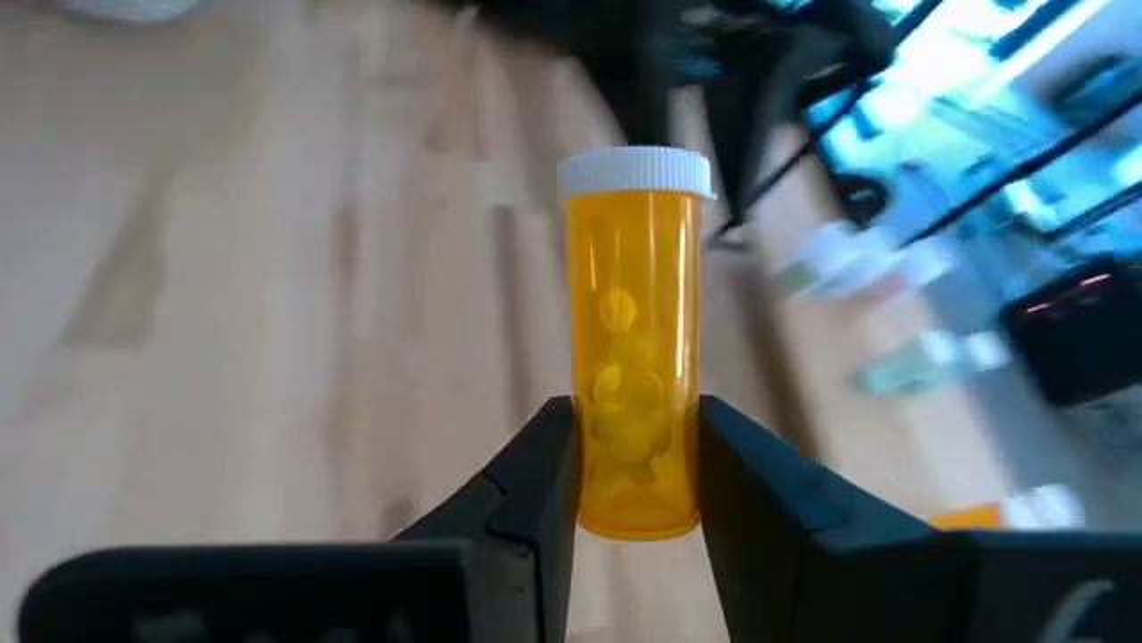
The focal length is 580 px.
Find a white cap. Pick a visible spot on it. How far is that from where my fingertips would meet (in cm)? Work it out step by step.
Where the fingertips would meet: at (639, 420), depth ≈ 10.9 cm
White cap: at (612, 168), depth ≈ 9.4 cm
Ahead = object depth - fingertip depth = 9.4 - 10.9 = -1.5 cm
Right of the fingertips ≈ -0.6 cm
Down from the fingertips ≈ -4.3 cm
Distance = sqrt(ahead^2 + right^2 + down^2) = sqrt((-1.5)^2 + (-0.6)^2 + (-4.3)^2) = 4.6 cm
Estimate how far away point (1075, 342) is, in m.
2.298
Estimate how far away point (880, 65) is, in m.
0.262
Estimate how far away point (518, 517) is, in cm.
6.3
